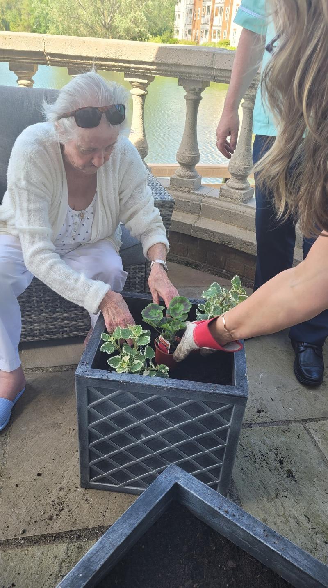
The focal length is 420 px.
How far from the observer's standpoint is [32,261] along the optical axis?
5.39 feet

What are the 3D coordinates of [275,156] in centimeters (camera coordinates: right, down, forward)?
(25, -30, 93)

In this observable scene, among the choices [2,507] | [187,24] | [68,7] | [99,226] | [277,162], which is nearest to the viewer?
[277,162]

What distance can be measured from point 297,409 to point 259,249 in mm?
824

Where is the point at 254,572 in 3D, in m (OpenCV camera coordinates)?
(0.19, 0.60, 0.90)

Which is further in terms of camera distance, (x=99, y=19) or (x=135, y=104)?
(x=99, y=19)

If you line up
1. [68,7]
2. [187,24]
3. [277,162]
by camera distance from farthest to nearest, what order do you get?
[187,24] → [68,7] → [277,162]

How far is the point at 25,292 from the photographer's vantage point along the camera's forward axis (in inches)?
79.1

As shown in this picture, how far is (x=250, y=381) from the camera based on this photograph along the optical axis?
6.95 feet

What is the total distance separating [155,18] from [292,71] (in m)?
37.9

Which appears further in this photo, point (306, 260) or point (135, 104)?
point (135, 104)

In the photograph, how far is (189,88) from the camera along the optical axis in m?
2.79

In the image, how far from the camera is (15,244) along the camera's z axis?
5.98ft

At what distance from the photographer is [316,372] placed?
2.12 metres

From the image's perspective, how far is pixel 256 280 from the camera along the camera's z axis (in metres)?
2.34

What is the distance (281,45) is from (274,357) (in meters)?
1.75

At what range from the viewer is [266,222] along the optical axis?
6.93 feet

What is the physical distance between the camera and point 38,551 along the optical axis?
4.37ft

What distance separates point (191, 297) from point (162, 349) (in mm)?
1288

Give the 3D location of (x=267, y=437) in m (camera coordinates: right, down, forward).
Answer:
(0.45, 0.62, 1.81)

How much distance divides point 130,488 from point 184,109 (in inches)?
645

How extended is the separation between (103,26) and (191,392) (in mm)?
36126

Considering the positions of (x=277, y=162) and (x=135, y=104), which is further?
(x=135, y=104)
